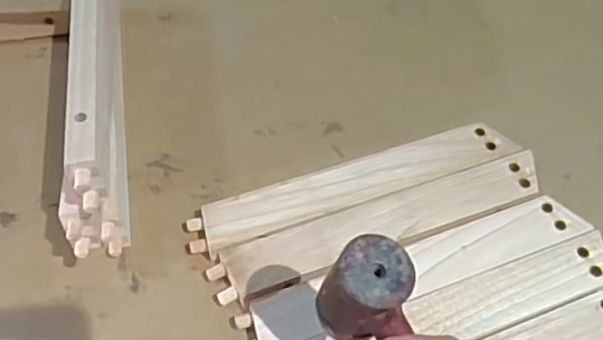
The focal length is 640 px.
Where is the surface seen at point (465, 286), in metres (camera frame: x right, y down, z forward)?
(0.127, 0.090, 0.498)

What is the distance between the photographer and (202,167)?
582 mm

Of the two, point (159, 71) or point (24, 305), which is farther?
point (159, 71)

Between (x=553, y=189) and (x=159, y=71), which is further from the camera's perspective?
(x=159, y=71)

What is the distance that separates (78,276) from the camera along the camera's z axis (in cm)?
51.6

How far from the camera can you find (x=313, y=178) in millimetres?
550

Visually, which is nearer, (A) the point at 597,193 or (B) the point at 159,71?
(A) the point at 597,193

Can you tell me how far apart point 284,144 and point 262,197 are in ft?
0.253

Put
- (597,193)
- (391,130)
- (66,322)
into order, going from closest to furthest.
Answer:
(66,322) < (597,193) < (391,130)

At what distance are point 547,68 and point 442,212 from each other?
247 millimetres

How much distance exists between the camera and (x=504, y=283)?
19.67 inches

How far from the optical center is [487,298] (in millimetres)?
493

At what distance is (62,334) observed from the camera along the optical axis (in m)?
0.490

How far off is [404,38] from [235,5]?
18.8cm

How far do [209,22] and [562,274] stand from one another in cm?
42.6

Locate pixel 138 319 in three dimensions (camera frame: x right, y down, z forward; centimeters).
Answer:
(-12.6, 11.6, 50.2)

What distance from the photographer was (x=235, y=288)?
0.501 meters

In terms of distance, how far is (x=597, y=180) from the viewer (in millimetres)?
571

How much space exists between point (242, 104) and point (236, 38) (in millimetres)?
89

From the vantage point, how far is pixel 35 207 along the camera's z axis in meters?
0.549

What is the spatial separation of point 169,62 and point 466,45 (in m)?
0.321

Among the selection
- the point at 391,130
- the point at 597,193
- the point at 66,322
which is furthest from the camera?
the point at 391,130

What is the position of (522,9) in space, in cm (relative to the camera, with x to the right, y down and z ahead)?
(25.0, -18.1, 72.2)
